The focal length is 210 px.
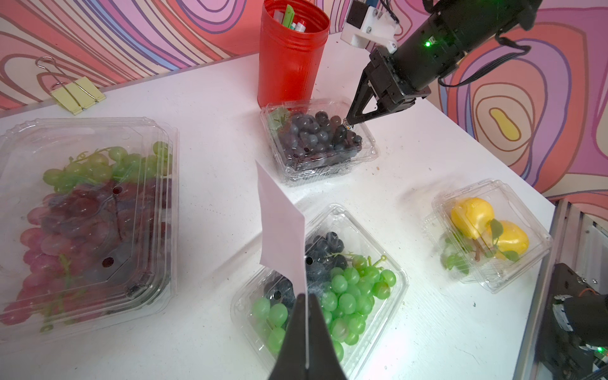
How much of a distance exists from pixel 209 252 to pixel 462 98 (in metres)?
0.693

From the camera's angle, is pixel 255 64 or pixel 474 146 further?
pixel 474 146

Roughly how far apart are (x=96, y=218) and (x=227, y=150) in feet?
0.613

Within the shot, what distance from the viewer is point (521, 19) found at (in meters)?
0.198

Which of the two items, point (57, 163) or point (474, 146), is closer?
point (57, 163)

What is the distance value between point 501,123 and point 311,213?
55.8cm

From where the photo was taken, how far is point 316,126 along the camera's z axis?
13.16 inches

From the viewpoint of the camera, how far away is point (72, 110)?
32.4 cm

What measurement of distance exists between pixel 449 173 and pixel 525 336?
27.5 cm

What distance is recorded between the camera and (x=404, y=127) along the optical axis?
0.497m

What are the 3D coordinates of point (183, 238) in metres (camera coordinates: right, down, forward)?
(-0.159, 0.064, 0.277)

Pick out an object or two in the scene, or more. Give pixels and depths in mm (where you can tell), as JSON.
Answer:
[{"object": "white sticker sheet", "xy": [281, 230]}, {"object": "green-grape box", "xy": [345, 289], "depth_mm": 238}]

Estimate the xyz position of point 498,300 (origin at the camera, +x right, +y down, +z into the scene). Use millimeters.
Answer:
(305, 169, 336)

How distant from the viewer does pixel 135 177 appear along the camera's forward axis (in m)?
0.248

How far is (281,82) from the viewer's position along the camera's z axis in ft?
1.187

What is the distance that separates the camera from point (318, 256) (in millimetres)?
266

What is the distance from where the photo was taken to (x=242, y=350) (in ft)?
0.769

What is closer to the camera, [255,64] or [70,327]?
[70,327]
